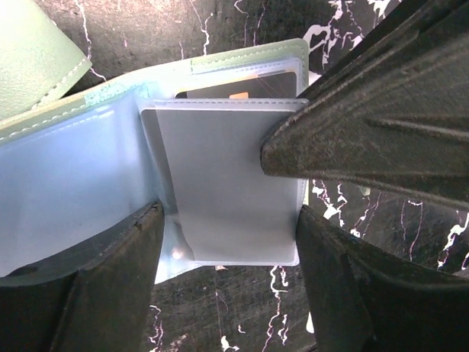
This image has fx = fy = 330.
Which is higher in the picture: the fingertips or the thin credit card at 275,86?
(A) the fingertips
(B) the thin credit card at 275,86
B
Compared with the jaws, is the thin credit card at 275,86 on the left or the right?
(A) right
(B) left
A
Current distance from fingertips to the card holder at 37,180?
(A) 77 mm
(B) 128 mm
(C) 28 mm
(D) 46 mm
A
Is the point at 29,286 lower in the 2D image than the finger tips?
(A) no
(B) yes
B
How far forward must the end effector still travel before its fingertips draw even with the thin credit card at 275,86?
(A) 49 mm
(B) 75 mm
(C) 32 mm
C
